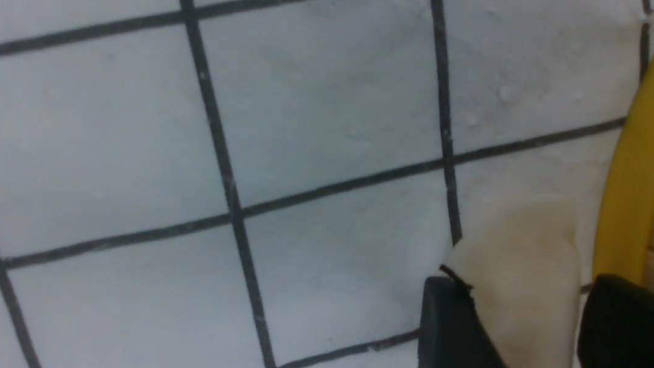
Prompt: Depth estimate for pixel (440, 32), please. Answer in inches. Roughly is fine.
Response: 5 in, roughly.

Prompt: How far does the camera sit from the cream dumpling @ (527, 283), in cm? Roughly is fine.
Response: Roughly 13 cm.

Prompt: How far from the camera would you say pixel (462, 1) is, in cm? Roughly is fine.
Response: I'd estimate 12 cm.

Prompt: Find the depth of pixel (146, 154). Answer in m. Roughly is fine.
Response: Approximately 0.11 m.

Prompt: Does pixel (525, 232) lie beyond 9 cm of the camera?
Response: Yes.

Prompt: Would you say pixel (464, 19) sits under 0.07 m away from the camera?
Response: No.

